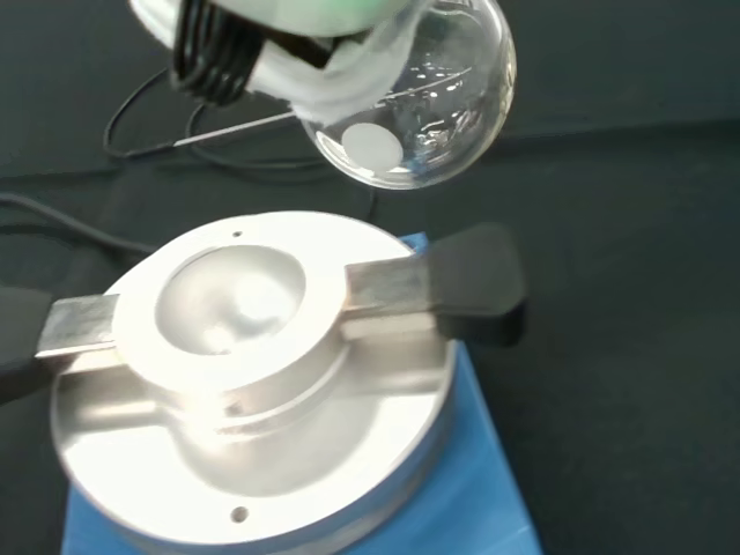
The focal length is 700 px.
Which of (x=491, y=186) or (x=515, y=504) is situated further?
(x=491, y=186)

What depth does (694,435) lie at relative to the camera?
316 millimetres

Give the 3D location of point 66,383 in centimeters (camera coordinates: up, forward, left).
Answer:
(-3.6, 24.6, 10.6)

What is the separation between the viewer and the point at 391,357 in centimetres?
23.6

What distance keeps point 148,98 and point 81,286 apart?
186 mm

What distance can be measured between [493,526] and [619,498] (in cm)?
9.6

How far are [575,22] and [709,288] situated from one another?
0.26 metres

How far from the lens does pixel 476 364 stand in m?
0.34

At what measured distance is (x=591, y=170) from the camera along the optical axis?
426mm

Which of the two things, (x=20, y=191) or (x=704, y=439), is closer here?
(x=704, y=439)

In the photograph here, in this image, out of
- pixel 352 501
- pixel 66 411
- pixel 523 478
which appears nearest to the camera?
pixel 352 501

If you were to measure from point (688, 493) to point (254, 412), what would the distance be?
19.5cm

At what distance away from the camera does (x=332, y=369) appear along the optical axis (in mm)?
226

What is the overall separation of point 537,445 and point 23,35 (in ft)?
1.86

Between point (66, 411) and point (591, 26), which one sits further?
point (591, 26)

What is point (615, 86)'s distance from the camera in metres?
0.47

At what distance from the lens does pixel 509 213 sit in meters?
0.41

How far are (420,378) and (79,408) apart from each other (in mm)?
115

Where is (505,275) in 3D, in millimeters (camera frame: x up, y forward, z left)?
(1, 222, -42)

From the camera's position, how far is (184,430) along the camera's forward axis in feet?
0.75

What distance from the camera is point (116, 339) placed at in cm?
22.4

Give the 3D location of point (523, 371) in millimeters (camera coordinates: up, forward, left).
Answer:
(-45, 339, -72)

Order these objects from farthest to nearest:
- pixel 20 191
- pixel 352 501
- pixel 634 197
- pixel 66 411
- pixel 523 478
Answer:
pixel 20 191 > pixel 634 197 > pixel 523 478 > pixel 66 411 > pixel 352 501
